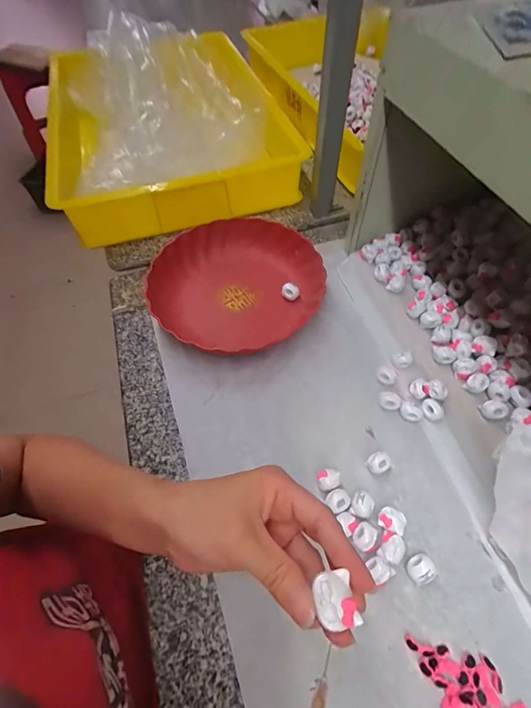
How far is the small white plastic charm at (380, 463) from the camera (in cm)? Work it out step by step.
Edge pixels: (368, 469), (389, 456)
Physical size ≈ 2.7 cm
Size in the image = √((389 − 368)² + (469 − 456)²) = 25 px
Focal length ≈ 340 px
Depth = focal length × physical size ÷ size in the image = 340 × 2.7 ÷ 25 = 36.7 cm
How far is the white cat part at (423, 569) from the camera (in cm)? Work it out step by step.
Edge pixels: (412, 556), (430, 582)
Physical size ≈ 3.0 cm
Size in the image = √((430 − 412)² + (582 − 556)²) = 32 px
Depth = focal length × physical size ÷ size in the image = 340 × 3.0 ÷ 32 = 31.9 cm
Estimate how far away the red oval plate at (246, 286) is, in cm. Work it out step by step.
Edge pixels: (145, 286), (326, 286)
Physical size ≈ 26.6 cm
Size in the image = 326 − 145 = 181 px
Depth = focal length × physical size ÷ size in the image = 340 × 26.6 ÷ 181 = 50.0 cm
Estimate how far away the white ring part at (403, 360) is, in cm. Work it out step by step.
Edge pixels: (390, 360), (413, 360)
Physical size ≈ 2.9 cm
Size in the image = 413 − 390 = 23 px
Depth = focal length × physical size ÷ size in the image = 340 × 2.9 ÷ 23 = 42.9 cm
